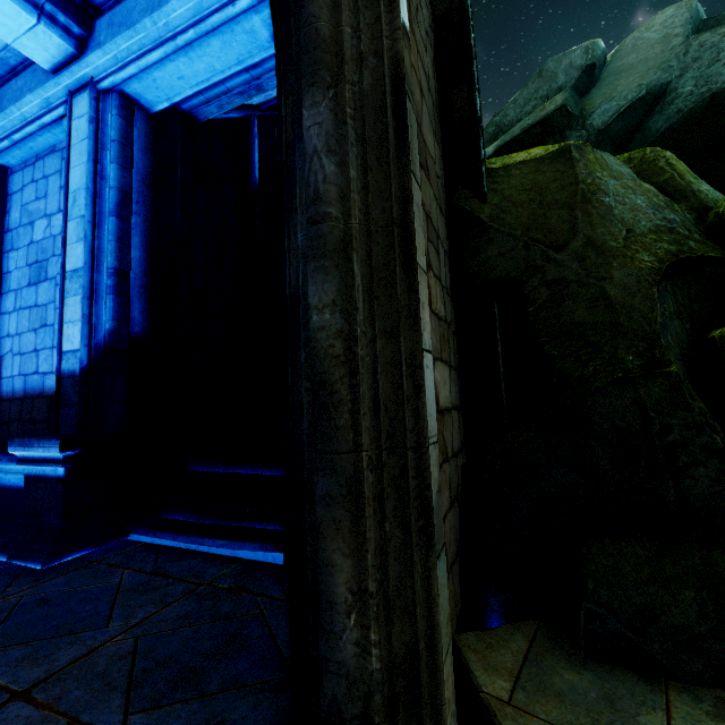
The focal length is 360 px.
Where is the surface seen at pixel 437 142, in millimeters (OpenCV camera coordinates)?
(673, -1967, 3236)

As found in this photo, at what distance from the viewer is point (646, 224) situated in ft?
9.91

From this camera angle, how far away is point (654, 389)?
207cm

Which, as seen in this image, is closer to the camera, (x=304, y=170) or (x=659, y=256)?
(x=304, y=170)

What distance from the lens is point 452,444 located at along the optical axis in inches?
104

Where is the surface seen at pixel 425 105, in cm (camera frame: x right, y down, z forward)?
(48, -195, 276)

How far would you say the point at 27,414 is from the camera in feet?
17.1

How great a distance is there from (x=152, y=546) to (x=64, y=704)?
2.20 meters

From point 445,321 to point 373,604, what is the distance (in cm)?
196

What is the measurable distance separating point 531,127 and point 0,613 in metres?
16.0

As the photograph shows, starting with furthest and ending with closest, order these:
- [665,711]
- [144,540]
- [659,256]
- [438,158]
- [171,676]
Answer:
1. [144,540]
2. [438,158]
3. [659,256]
4. [171,676]
5. [665,711]

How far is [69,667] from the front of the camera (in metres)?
2.07

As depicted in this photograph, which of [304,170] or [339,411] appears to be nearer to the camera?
[339,411]

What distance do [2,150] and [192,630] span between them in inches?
291

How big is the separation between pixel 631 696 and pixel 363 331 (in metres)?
2.01

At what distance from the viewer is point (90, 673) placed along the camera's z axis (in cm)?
202

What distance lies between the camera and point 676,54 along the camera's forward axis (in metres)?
9.92

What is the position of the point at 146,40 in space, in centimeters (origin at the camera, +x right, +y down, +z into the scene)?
(-248, -371, 417)

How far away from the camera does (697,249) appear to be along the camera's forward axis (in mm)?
2955

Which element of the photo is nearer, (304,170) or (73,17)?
(304,170)

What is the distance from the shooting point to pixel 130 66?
432cm

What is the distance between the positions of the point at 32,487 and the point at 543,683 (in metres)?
5.09

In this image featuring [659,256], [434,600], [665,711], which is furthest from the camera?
[659,256]
